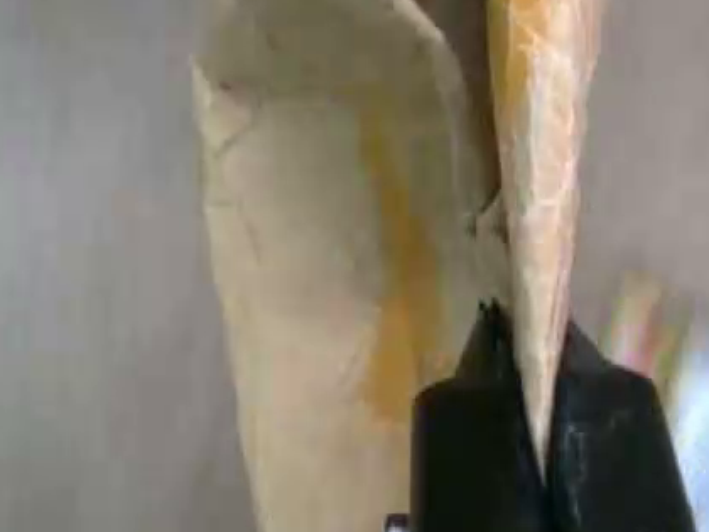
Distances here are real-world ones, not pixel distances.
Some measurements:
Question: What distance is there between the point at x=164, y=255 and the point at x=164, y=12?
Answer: around 7.8cm

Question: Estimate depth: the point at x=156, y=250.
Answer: around 29.5cm

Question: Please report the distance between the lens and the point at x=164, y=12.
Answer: around 33.0cm

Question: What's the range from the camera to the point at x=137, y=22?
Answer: around 32.5cm

